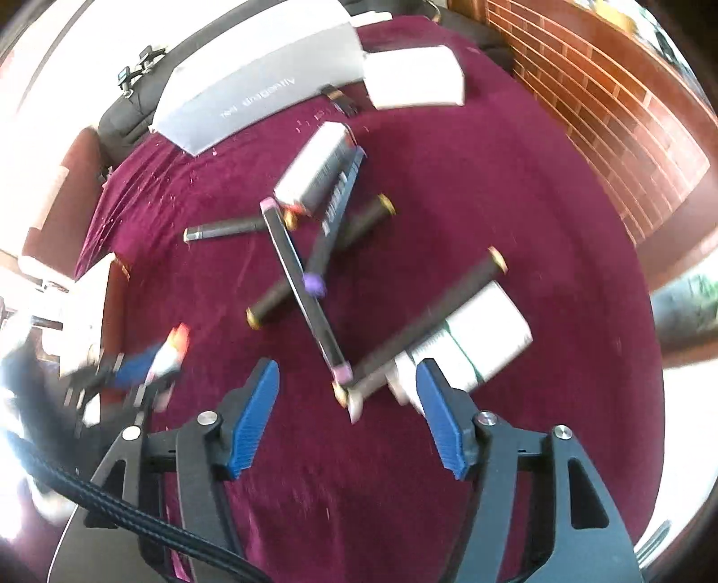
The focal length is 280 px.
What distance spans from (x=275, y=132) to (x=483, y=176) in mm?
240

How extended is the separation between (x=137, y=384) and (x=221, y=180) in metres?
0.244

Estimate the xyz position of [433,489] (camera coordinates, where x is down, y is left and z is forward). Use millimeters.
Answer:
(127, -56, 142)

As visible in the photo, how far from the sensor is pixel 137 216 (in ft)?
1.138

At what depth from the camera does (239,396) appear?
8.5 centimetres

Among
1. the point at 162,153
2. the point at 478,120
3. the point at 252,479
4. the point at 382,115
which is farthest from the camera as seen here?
the point at 162,153

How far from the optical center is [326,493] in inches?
6.33

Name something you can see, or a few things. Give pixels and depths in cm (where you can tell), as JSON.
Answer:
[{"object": "brick wall", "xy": [605, 112]}, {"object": "small white carton", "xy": [313, 170], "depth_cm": 21.1}]

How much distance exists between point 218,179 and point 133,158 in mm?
448

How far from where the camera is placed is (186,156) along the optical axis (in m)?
0.339

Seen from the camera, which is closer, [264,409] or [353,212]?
[264,409]

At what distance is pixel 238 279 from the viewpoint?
0.235m

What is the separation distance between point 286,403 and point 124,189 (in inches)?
22.18

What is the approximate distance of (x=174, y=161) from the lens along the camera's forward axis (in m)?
0.350

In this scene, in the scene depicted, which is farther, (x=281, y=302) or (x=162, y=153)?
(x=162, y=153)

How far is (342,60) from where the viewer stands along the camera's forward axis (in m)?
0.231

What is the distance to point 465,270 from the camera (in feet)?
0.581

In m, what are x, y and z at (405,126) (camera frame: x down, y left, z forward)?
(-0.164, -0.056, 0.229)
